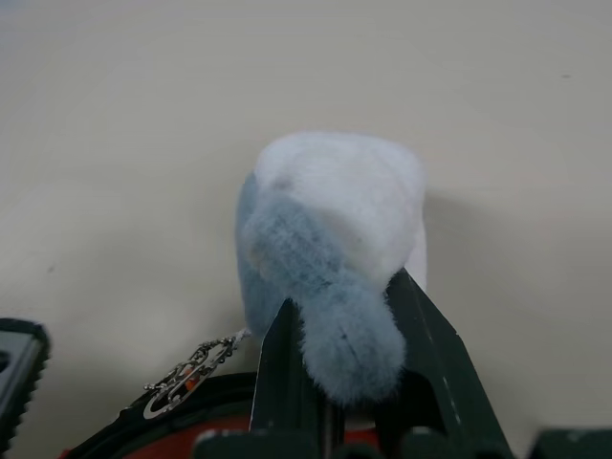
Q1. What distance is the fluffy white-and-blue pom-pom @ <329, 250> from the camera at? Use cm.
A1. 6.3 cm

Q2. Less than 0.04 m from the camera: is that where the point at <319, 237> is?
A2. no

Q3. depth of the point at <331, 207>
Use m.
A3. 0.072 m

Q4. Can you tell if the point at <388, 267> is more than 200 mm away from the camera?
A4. no

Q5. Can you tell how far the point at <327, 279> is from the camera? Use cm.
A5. 6.2 cm

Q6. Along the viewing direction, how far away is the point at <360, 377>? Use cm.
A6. 5.7 cm

